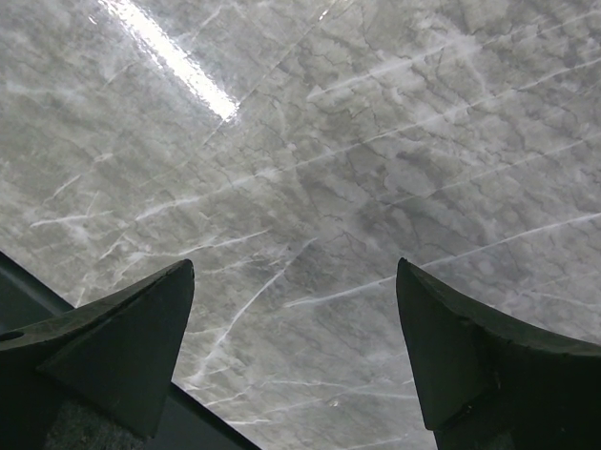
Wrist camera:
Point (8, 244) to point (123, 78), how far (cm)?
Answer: Roughly 13.0 centimetres.
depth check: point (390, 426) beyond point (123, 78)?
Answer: Yep.
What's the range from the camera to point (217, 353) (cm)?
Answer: Roughly 24.3 centimetres.
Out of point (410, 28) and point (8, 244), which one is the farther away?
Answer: Point (8, 244).
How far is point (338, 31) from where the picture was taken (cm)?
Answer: Roughly 16.4 centimetres.
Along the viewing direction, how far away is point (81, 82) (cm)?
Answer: Roughly 18.4 centimetres.
